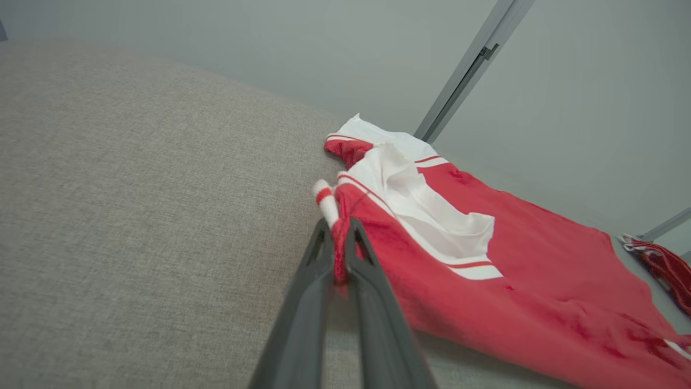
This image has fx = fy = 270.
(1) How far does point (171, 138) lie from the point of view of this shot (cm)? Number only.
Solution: 21.3
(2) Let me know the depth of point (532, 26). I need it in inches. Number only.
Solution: 20.3
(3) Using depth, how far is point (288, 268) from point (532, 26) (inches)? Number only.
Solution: 25.8
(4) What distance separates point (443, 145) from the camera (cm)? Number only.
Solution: 70.2
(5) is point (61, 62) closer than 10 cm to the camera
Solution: no
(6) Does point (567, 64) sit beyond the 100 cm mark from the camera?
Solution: no
